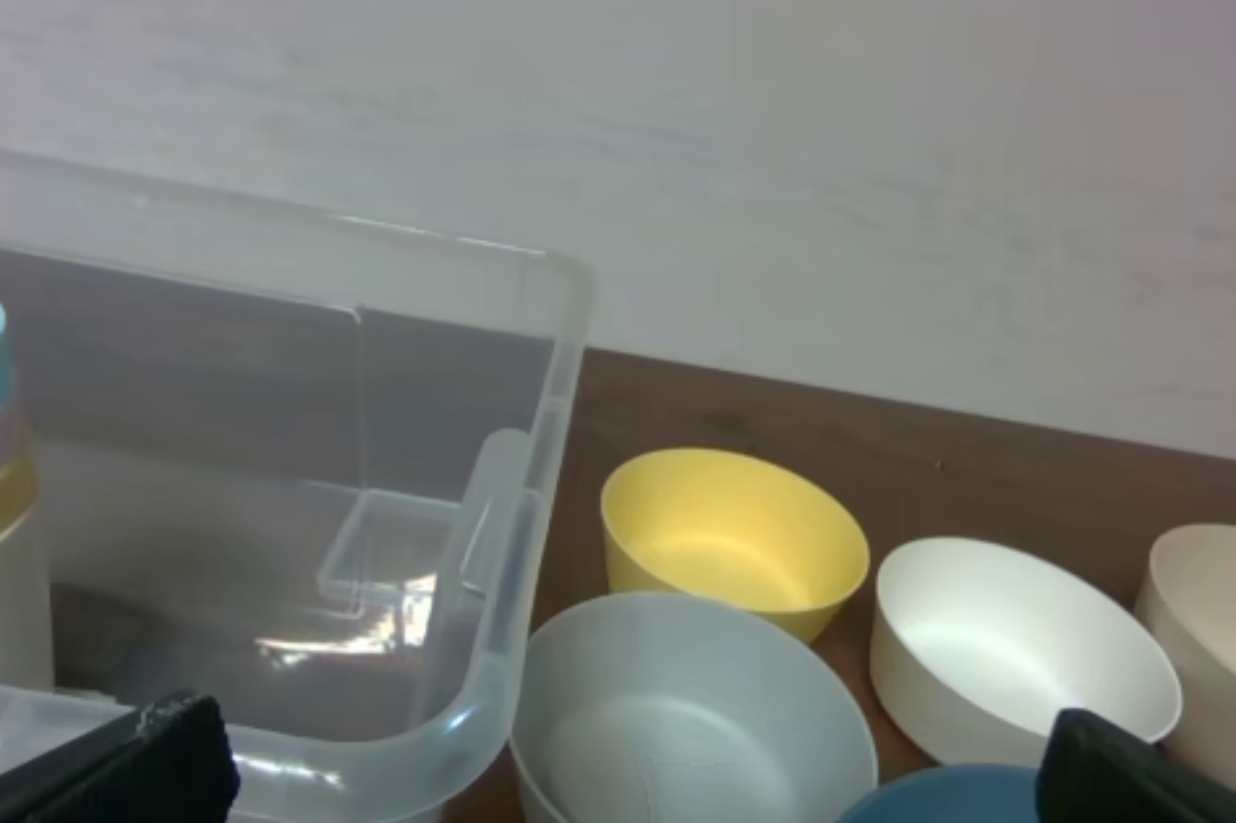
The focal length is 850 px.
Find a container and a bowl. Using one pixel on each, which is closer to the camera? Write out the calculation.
Container: pixel (1009, 646), depth ≈ 38.4 cm
Bowl: pixel (696, 764), depth ≈ 30.3 cm
Comparison: 30.3 < 38.4
Answer: bowl
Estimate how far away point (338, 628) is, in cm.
32.5
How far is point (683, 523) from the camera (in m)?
0.420
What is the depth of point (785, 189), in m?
0.542
